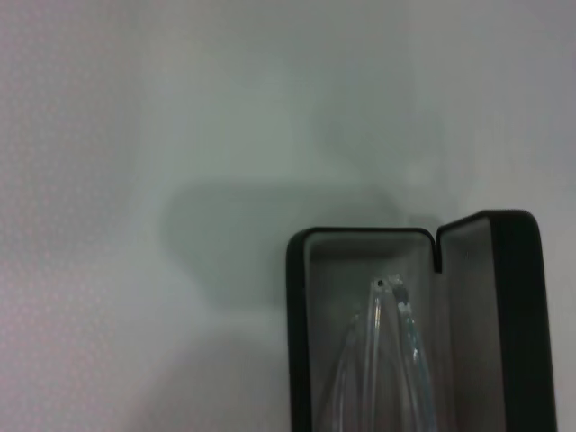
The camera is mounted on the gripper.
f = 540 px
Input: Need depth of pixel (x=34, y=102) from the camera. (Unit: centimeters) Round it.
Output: 18cm
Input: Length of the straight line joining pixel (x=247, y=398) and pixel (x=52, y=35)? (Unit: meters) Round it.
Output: 0.14m
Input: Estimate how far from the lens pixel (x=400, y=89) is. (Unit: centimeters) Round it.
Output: 25cm
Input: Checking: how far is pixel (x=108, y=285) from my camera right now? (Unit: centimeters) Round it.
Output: 19cm
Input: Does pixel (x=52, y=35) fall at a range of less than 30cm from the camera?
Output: yes
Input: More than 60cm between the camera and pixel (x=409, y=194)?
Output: no
